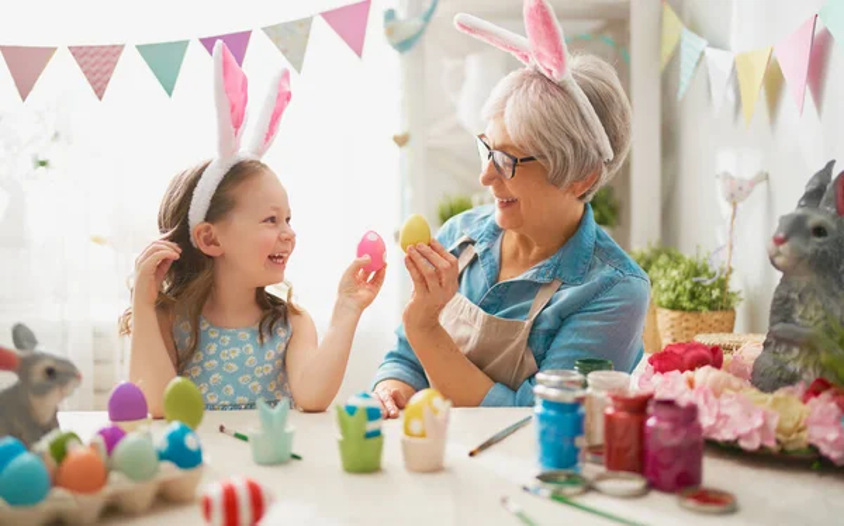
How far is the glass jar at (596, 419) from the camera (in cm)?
114.6
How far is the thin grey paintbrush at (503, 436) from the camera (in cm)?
123.3
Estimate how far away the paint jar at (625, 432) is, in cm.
105.3
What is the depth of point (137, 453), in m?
0.941
